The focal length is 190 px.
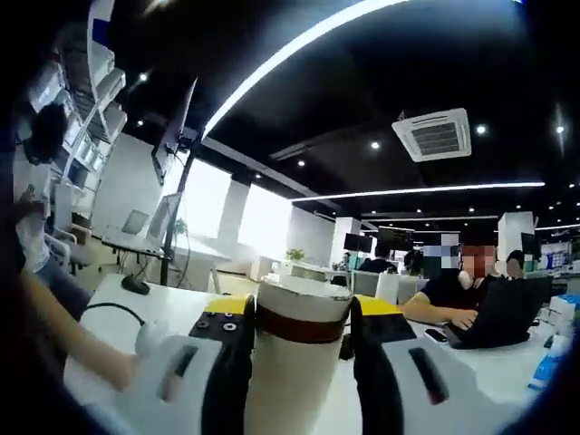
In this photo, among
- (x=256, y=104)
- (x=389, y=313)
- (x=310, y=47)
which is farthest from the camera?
(x=256, y=104)

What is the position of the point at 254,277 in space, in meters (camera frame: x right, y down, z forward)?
(-1.202, 1.725, 4.580)

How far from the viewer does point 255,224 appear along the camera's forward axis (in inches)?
208.64

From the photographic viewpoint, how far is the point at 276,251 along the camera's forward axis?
18.460ft

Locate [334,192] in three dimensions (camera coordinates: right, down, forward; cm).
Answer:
(94.5, -50.1, 530.4)

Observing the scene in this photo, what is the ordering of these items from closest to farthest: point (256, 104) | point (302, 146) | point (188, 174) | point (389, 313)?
1. point (389, 313)
2. point (188, 174)
3. point (256, 104)
4. point (302, 146)

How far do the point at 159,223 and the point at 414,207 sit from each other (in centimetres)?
573.3

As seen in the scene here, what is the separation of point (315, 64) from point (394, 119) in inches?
51.28

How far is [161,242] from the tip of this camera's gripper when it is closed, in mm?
690

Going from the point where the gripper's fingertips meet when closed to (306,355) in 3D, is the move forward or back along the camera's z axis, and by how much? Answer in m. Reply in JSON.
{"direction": "back", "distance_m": 0.044}

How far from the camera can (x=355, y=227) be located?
21.523 feet

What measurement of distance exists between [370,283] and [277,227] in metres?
4.235

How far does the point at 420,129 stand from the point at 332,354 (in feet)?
8.303

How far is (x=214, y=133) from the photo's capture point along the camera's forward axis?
141.34 inches

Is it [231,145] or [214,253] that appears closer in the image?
[214,253]

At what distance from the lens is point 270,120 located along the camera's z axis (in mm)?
2992

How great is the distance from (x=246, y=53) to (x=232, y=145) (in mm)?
2394

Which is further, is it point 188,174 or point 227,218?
point 227,218

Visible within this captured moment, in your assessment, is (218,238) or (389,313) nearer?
(389,313)

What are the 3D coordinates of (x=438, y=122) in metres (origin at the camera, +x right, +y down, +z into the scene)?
(1.599, -1.024, 1.632)

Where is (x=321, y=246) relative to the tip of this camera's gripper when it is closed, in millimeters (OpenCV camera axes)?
(707, 1219, 6615)

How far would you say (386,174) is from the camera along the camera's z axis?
369.3 centimetres

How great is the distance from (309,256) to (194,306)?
6.022 metres

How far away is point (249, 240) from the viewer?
5057 millimetres

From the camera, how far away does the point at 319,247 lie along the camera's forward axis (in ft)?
21.833

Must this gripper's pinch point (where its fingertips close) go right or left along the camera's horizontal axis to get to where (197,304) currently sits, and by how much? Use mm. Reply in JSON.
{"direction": "left", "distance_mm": 333}

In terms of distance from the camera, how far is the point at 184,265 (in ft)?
7.975
